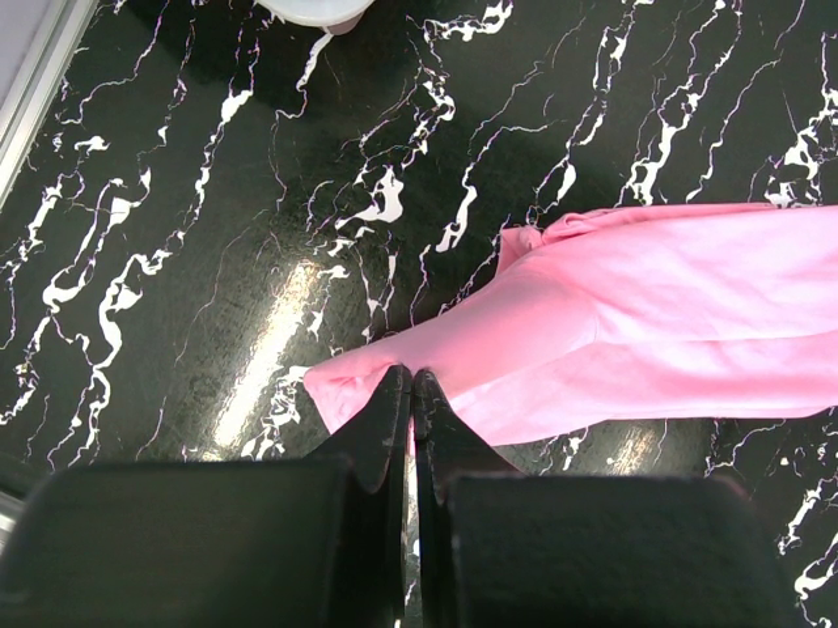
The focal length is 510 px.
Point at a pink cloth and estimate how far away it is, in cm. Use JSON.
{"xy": [673, 310], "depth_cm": 34.3}
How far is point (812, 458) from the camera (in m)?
0.39
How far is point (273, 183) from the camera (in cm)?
35.9
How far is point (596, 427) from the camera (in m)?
0.38
